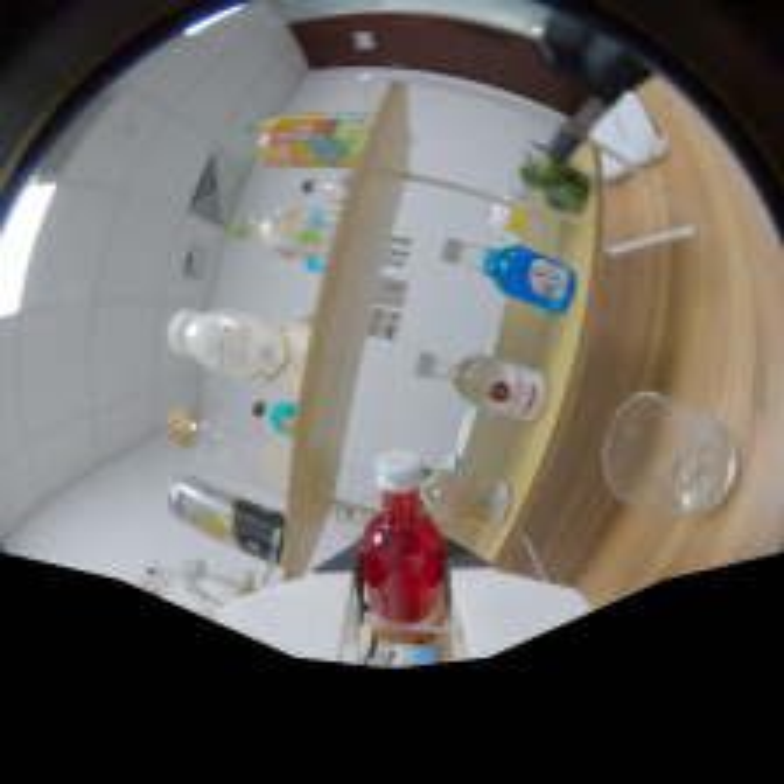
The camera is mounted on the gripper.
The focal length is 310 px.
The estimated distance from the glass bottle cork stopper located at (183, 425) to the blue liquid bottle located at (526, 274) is 30.9 cm.
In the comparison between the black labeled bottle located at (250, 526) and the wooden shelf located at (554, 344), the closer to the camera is the wooden shelf.
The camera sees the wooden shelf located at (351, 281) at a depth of 20.8 cm.
